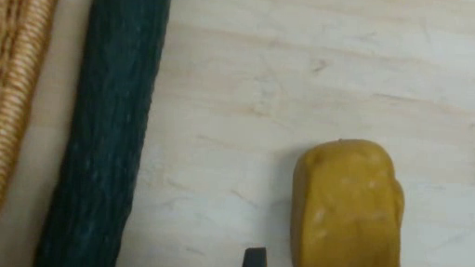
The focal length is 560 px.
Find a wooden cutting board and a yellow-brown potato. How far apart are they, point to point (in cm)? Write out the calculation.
Wooden cutting board: pixel (461, 72), depth ≈ 34.8 cm
Yellow-brown potato: pixel (348, 205), depth ≈ 26.4 cm
Difference across the image ≈ 11.2 cm
Depth difference = 34.8 − 26.4 = 8.4 cm
Total distance = √(difference across the image² + depth difference²) = √(11.2² + 8.4²) = 14.0 cm
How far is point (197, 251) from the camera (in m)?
0.294
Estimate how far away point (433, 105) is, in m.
0.339
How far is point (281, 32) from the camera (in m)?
0.332
